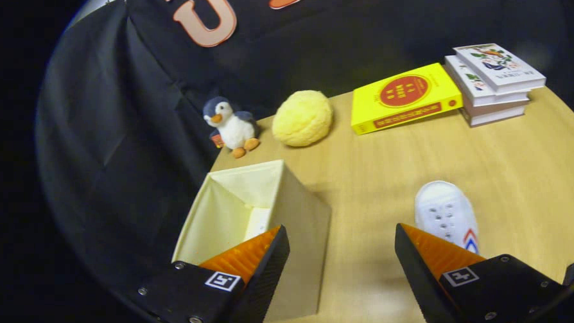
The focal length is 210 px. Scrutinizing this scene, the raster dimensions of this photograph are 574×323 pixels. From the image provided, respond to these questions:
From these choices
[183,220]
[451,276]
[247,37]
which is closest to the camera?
[451,276]

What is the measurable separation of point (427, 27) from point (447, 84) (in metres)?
0.246

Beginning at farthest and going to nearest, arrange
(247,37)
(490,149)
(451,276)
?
(247,37) → (490,149) → (451,276)

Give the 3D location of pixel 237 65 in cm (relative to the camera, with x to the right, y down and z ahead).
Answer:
(-21.6, -41.6, 73.0)

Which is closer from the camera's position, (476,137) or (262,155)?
(476,137)

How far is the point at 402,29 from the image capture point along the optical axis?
0.418m

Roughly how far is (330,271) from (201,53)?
37.18 inches

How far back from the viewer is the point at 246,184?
1.261 ft

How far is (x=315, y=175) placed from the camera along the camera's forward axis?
479mm

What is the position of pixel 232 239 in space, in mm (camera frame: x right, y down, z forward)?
(-128, 194, 423)

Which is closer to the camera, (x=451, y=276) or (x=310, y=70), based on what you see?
(x=451, y=276)

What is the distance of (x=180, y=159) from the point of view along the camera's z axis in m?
1.055

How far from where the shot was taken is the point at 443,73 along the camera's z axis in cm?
36.2

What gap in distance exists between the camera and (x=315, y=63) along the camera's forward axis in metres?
0.625

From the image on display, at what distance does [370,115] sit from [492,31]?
1.744 feet

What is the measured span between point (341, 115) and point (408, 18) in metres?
0.400

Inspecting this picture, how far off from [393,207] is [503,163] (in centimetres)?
23.6

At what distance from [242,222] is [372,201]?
0.287m

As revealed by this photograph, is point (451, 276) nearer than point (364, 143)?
Yes

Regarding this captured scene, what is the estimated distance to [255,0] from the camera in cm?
48.5

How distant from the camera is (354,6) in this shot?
412mm

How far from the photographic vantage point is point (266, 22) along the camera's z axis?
548mm

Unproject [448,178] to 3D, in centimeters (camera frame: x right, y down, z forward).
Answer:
(27.7, 4.1, 28.9)
